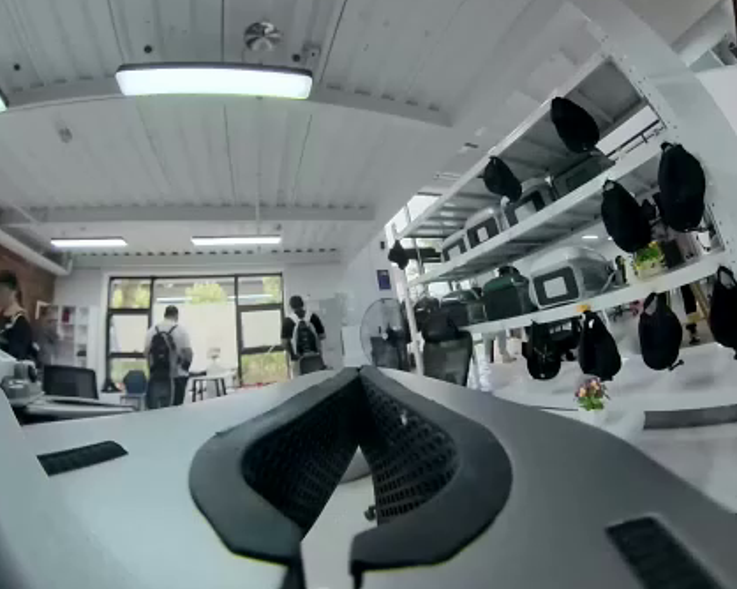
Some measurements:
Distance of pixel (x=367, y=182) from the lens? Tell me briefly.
Pixel (x=367, y=182) sits about 3.05 m away.
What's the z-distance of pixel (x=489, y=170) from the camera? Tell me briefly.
Its depth is about 1.15 m.
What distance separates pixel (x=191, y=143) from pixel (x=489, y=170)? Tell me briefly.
Approximately 2.47 m.
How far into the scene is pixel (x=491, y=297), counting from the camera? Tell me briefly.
About 1.51 m from the camera.
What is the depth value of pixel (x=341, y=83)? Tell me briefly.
I'd estimate 1.62 m.
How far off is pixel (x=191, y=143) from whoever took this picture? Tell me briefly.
Roughly 1.89 m.
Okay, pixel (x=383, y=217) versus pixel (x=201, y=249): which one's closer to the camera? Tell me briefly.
Closer: pixel (x=383, y=217)
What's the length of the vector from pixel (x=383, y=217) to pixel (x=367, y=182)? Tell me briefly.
My estimate is 0.75 m.
